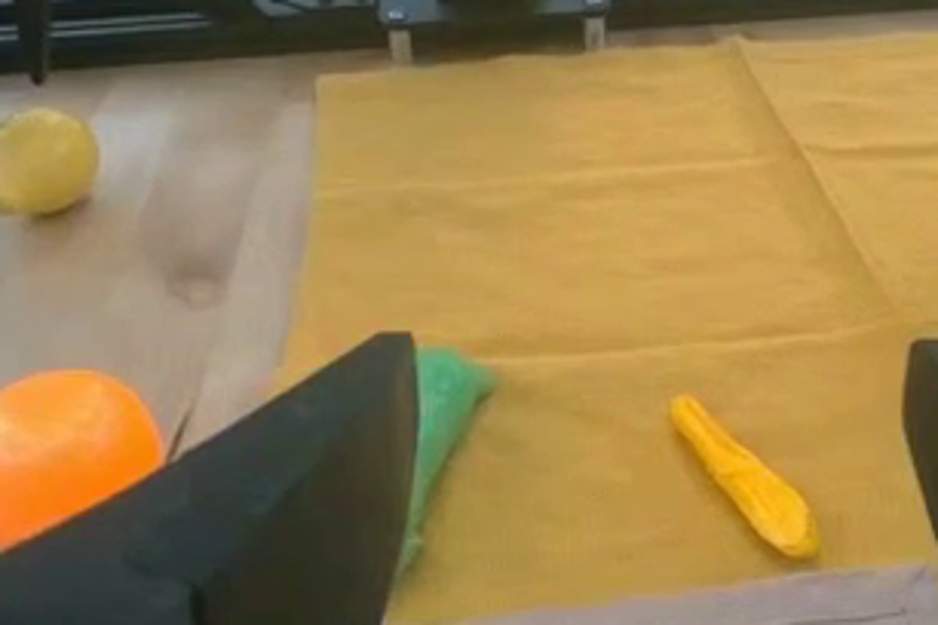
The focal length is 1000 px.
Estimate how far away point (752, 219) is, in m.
0.408
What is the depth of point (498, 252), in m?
0.395
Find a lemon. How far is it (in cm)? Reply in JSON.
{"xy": [41, 151], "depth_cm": 40.7}
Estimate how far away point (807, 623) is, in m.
0.260
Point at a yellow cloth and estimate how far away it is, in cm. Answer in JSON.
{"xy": [660, 222], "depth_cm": 41.0}
